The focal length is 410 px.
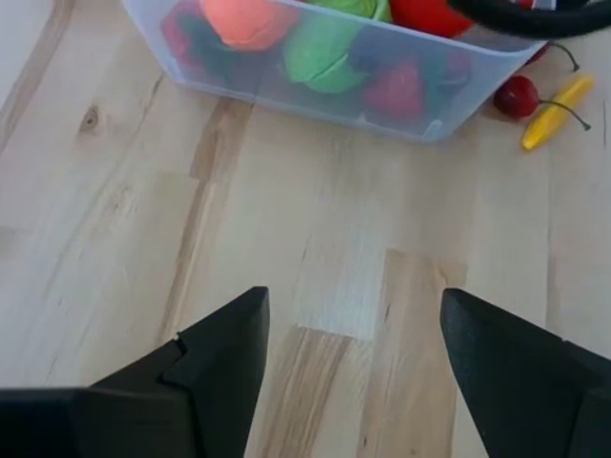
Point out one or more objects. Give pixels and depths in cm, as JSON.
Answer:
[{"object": "cherry", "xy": [517, 94], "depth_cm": 23.2}]

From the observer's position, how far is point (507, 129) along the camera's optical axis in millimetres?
240

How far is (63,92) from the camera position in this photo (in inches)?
9.21

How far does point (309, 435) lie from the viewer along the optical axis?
185mm

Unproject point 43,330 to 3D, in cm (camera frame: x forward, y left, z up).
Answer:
(19.4, 12.2, -4.7)

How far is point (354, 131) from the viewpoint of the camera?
0.770 ft

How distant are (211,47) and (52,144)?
10.1 cm

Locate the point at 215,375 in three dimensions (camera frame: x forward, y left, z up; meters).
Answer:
(0.067, 0.014, -0.024)

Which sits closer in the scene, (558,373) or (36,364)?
(558,373)

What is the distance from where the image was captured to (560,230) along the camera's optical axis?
0.727 feet

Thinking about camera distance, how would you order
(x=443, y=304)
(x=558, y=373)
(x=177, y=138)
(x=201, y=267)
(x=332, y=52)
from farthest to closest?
(x=177, y=138), (x=201, y=267), (x=332, y=52), (x=443, y=304), (x=558, y=373)

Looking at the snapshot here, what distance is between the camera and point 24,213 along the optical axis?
0.211 metres

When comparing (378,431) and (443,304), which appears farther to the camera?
(378,431)

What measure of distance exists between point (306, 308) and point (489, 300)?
0.094 metres

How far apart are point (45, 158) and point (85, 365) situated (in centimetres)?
11.1

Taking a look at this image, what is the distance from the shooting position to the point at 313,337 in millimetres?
198

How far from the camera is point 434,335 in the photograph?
201 millimetres

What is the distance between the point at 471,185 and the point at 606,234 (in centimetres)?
8.0
